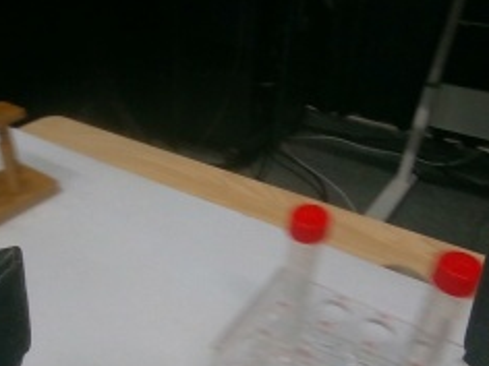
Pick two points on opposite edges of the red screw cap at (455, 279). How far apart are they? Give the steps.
True size ≈ 2.0 cm
Edges: (450, 295), (464, 254)
Size in the image = √((464 - 450)² + (295 - 254)²) = 43 px
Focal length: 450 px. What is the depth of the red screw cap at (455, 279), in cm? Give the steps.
Depth = focal length · true size / size in the image = 450 · 2.0 / 43 = 20.9 cm
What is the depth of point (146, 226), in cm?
42.9
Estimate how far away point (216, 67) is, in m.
1.507
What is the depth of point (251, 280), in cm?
37.1
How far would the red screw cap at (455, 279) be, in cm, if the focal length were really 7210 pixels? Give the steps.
Depth = focal length · true size / size in the image = 7210 · 2.0 / 43 = 335.3 cm
